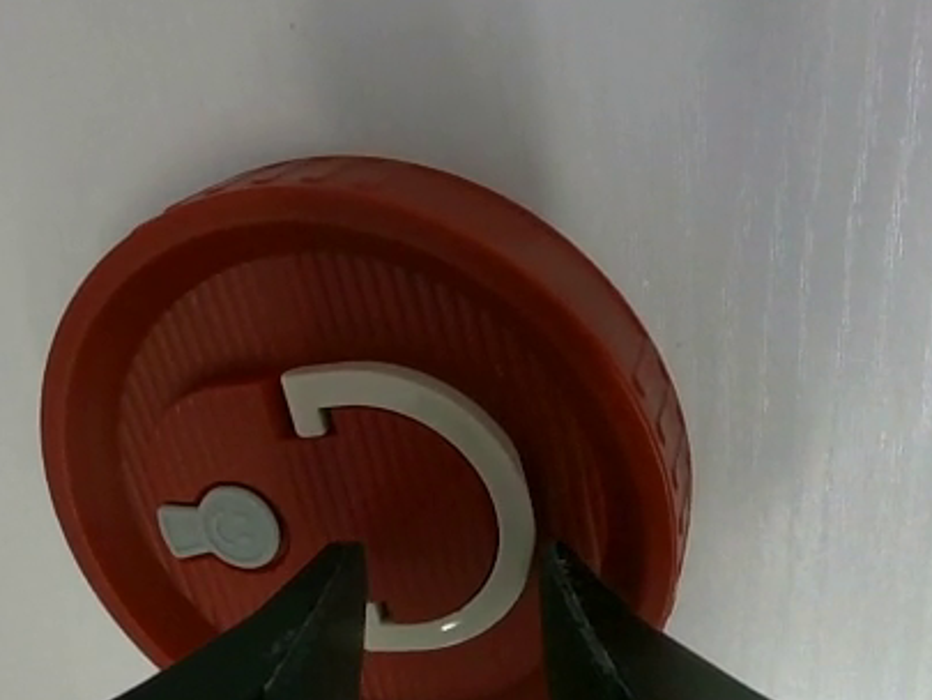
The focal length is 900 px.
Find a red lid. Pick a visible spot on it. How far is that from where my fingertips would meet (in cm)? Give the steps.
Where the fingertips would meet: at (445, 562), depth ≈ 14.9 cm
Red lid: at (394, 277), depth ≈ 13.7 cm
Ahead = object depth - fingertip depth = 13.7 - 14.9 = -1.2 cm
Right of the fingertips ≈ -0.8 cm
Down from the fingertips ≈ -4.5 cm
Straight-line distance = √(ahead² + right² + down²) = √((-1.2)² + (-0.8)² + (-4.5)²) = 4.7 cm
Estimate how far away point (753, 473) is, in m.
0.145
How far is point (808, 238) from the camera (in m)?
0.127
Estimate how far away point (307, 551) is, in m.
0.160
